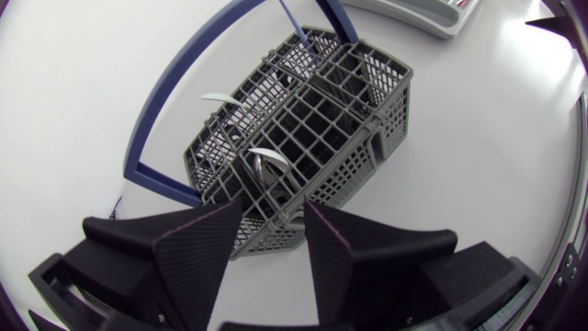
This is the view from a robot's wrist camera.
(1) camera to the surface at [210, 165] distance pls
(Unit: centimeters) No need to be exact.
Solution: about 20 centimeters
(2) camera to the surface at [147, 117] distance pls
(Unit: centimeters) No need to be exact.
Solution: about 11 centimeters
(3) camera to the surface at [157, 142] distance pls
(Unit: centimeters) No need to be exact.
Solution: about 55 centimeters
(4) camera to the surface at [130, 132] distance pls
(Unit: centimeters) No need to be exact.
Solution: about 54 centimeters
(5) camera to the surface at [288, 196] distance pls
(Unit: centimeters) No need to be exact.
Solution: about 15 centimeters
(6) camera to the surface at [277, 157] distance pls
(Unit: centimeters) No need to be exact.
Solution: about 15 centimeters
